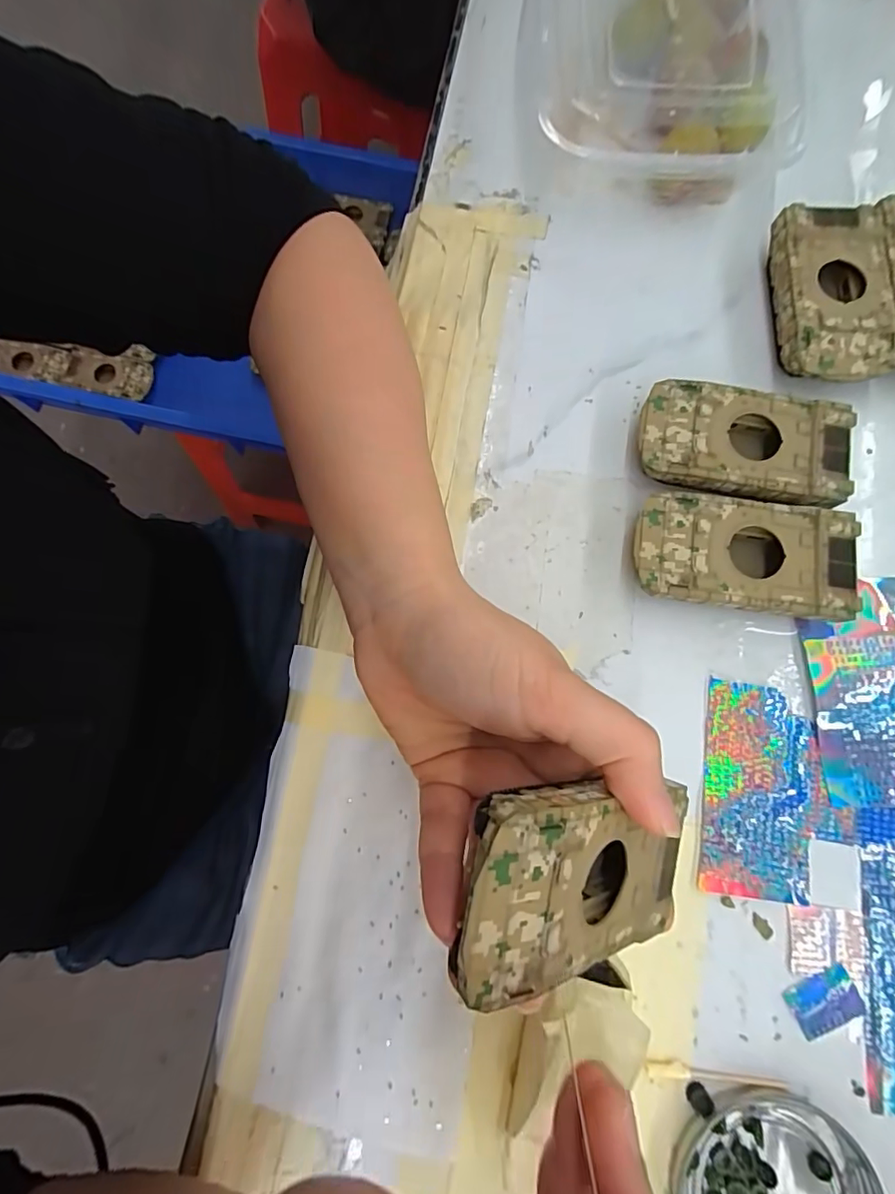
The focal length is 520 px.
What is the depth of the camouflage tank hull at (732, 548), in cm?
24.7
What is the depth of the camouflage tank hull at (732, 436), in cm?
25.9
